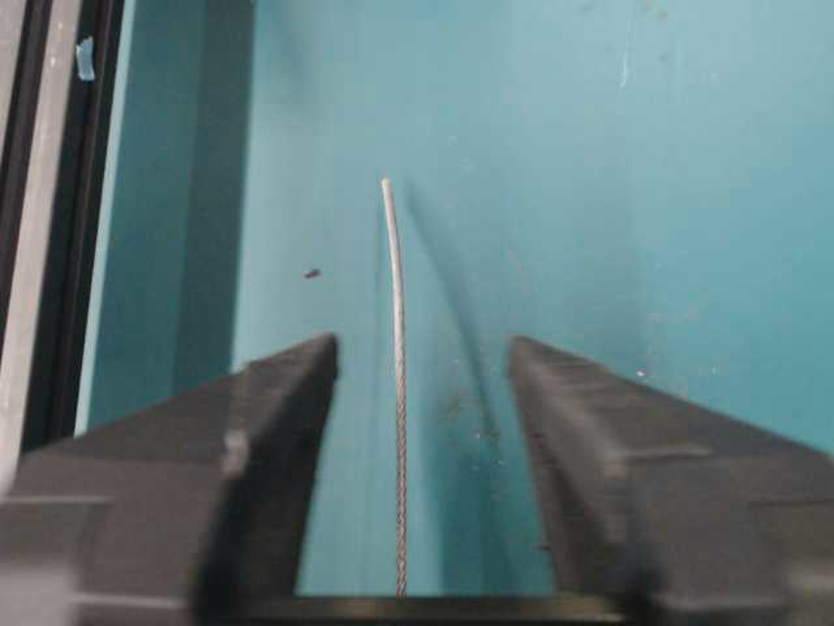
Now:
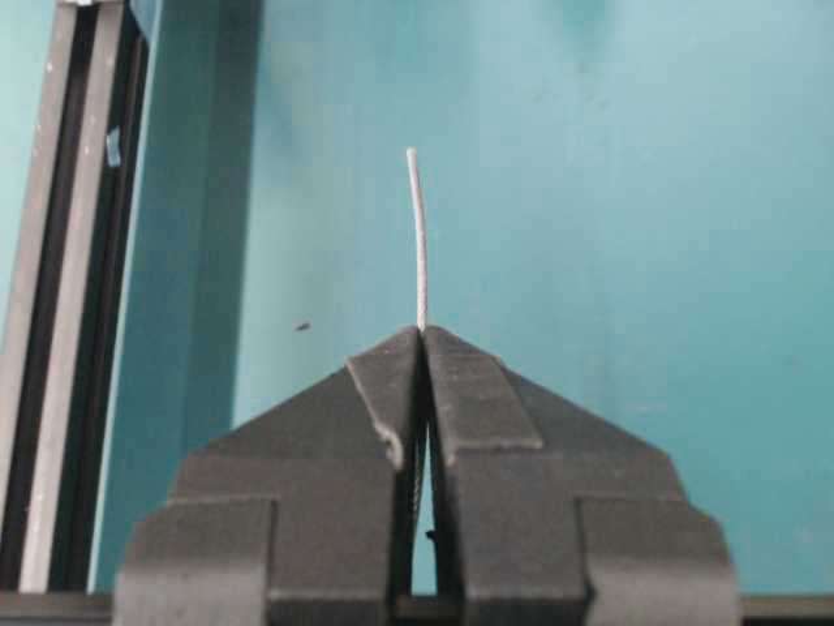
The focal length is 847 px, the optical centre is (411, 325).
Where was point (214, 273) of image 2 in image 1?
[207, 209]
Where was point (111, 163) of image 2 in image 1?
[83, 76]
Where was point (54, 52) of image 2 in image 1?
out of view
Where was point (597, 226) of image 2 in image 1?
[651, 158]
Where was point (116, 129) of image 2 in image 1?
[89, 37]
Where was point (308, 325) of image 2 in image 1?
[318, 273]
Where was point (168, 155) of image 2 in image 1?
[155, 73]
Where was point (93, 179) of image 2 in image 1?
[61, 94]
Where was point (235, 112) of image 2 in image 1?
[231, 24]
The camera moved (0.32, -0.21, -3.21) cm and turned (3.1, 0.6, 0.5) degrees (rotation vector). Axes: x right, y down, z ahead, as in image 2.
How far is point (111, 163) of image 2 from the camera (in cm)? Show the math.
In image 1: (83, 76)
Lens distortion: small
Without the rotation = (83, 76) rotated by (-3.1, -0.6, -0.5) degrees = (76, 127)
Parallax in y = 127 - 163 = -36 px
Pixels from centre = 127 - 325 = -198 px
Depth = (focal length · move down - pixels from centre · move ahead) / parallax = (847 · (-0.21) - (-198) · (-3.21)) / (-36) = (-177.87 - 635.58) / (-36) = -813.45 / (-36) = 22.6 cm
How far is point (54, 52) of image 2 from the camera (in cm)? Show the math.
In image 1: out of view, so can't triangulate
Estimated depth ≈ 22.6 cm
